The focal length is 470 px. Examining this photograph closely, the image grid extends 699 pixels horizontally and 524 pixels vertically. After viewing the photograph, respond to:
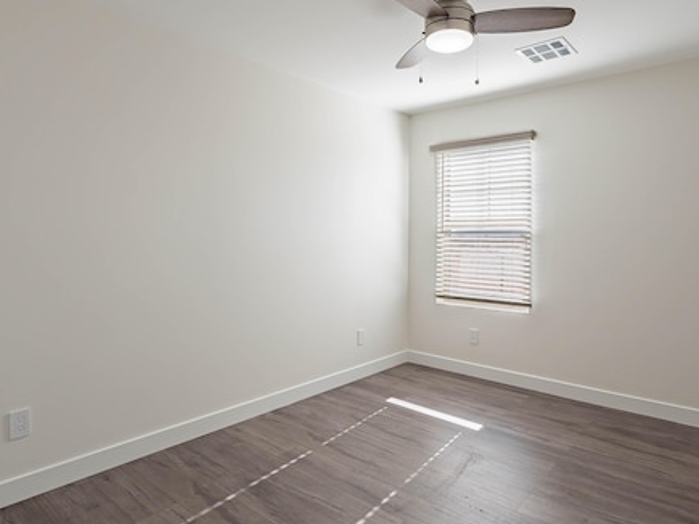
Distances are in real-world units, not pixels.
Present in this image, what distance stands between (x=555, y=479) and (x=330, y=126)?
9.73 feet

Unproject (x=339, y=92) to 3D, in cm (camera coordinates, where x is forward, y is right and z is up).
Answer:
(394, -8, 146)

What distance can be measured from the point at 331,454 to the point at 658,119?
3189mm

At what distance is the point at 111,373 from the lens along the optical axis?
2698 millimetres

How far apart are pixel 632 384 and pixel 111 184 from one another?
3.76 metres

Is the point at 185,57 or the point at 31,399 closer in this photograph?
the point at 31,399

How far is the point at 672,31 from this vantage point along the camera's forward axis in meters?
2.65

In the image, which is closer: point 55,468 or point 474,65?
point 55,468

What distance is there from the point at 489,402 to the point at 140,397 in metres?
2.47

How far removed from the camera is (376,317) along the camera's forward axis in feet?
14.7

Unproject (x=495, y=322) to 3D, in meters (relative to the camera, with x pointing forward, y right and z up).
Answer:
(4.14, 1.31, -0.53)

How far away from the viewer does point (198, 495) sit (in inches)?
95.3

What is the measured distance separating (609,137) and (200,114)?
9.80ft

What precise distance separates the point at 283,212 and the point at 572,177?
2.32 metres

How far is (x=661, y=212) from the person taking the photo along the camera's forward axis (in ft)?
10.6

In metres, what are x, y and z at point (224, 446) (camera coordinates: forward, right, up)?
(2.98, -0.77, -1.13)

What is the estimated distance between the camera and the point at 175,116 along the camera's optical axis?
9.49ft

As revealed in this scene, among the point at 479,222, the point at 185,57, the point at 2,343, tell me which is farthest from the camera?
the point at 479,222

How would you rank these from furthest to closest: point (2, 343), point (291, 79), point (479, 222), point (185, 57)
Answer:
point (479, 222) → point (291, 79) → point (185, 57) → point (2, 343)

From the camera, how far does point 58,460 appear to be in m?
2.51

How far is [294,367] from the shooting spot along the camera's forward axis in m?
3.73

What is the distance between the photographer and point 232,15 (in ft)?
8.54

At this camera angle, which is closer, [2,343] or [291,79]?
[2,343]
